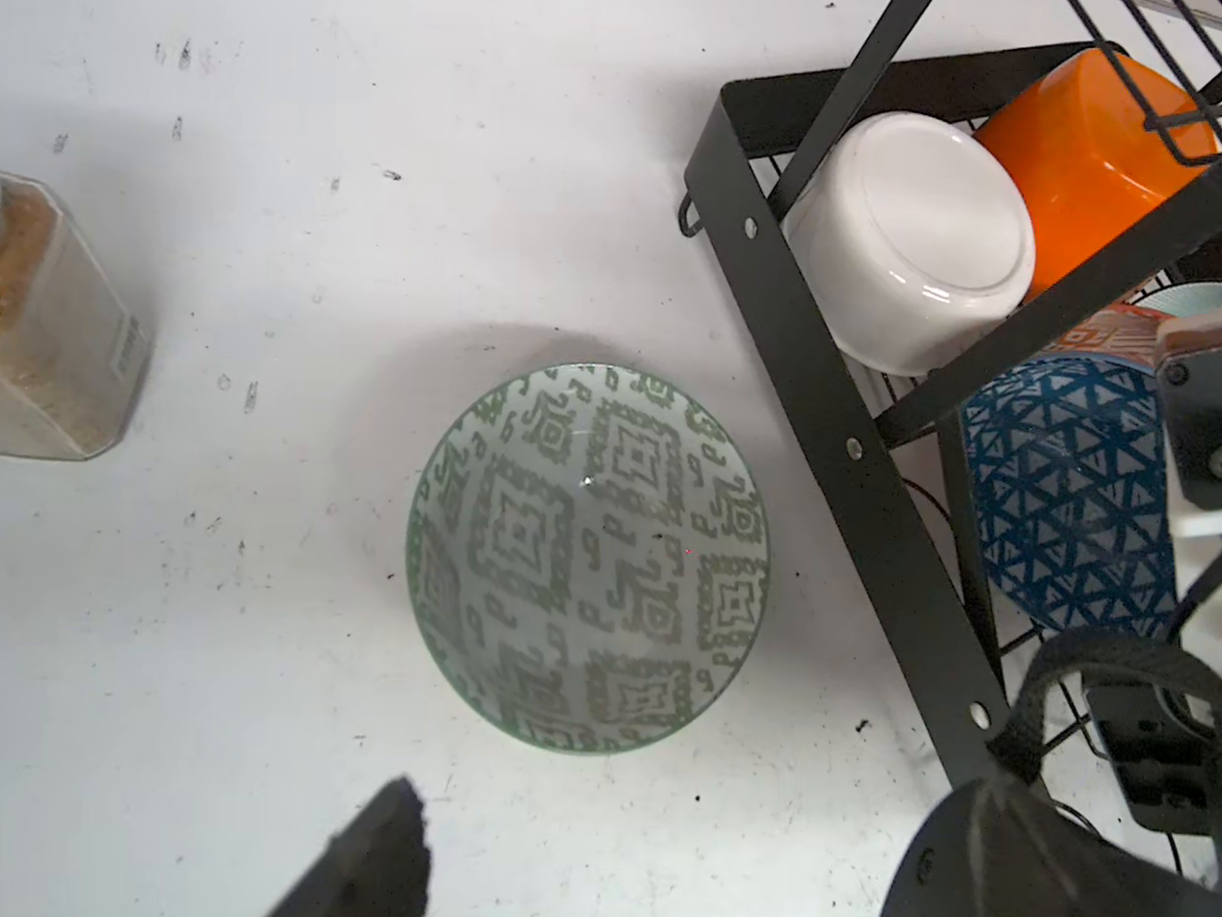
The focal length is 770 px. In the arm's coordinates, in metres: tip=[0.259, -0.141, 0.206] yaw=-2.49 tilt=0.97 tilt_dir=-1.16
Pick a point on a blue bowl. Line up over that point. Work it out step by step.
Blue bowl: at (1068, 508)
Going straight down, the gripper lands at: (498, 800)
Gap right in the image ≈ 0.198 m
Gap up in the image ≈ 0.091 m
Image right, in the arm's axes = (cos(yaw), sin(yaw)) = (cos(-2.49), sin(-2.49)) = (-0.795, -0.606)
Image up, in the arm's axes = (-sin(yaw), cos(yaw)) = (0.606, -0.795)
Move = gap right × image right + gap up × image up = 0.198 × (-0.795, -0.606) + 0.091 × (0.606, -0.795) = (-0.102, -0.192) m
New position = tip + move = (0.259, -0.141) + (-0.102, -0.192) = (0.157, -0.333) m
Distance to move = √((-0.102)² + (-0.192)²) = 0.217 m
Lined up before moving (within 0.02 m)? 0.217 ≥ 0.02, so no
